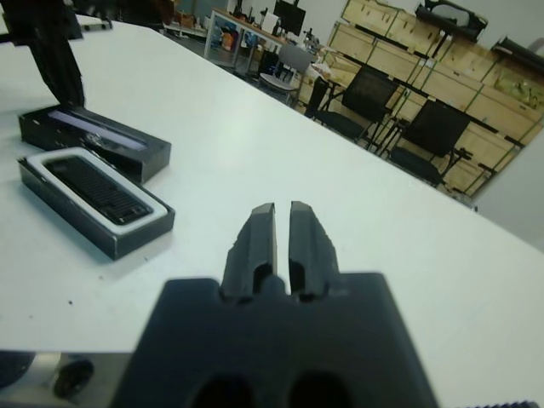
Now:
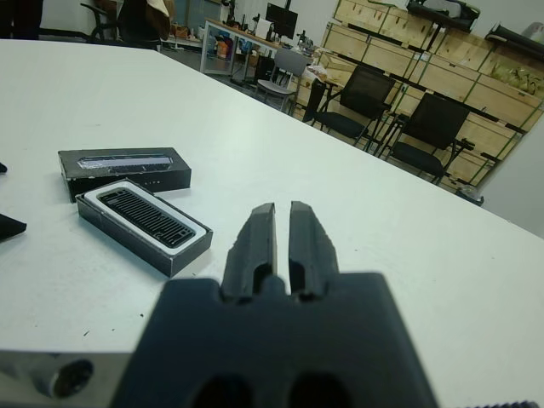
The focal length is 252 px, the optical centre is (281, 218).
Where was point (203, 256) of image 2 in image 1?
[161, 240]
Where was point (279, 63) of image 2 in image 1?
[284, 59]
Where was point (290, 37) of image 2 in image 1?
[297, 33]
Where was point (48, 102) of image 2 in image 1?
[21, 66]
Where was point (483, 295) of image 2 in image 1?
[475, 305]
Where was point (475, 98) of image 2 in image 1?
[476, 108]
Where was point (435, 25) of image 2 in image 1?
[442, 33]
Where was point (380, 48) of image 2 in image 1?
[386, 51]
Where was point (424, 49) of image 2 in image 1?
[429, 56]
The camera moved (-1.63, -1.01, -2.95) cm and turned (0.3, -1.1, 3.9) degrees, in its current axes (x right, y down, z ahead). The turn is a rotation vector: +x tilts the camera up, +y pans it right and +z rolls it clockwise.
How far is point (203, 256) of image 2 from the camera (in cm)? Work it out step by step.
In image 1: (161, 240)
Lens distortion: small
Without the rotation = (161, 240) rotated by (-0.3, 1.1, -3.9) degrees = (169, 249)
Shift in x = 169 − 203 = -34 px
Pixels from centre = 169 − 281 = -112 px
Depth = (focal length × move right − pixels from centre × move ahead) / shift = (252 × (-1.63) − (-112) × (-2.95)) / (-34) = (-410.76 − 330.4) / (-34) = -741.16 / (-34) = 21.8 cm
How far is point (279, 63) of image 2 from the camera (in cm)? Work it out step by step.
In image 1: (284, 59)
Lens distortion: small
Without the rotation = (284, 59) rotated by (-0.3, 1.1, -3.9) degrees = (278, 61)
Shift in y = 61 − 63 = -2 px, too small to triangulate
Depth by eye ≈ 260.5 cm
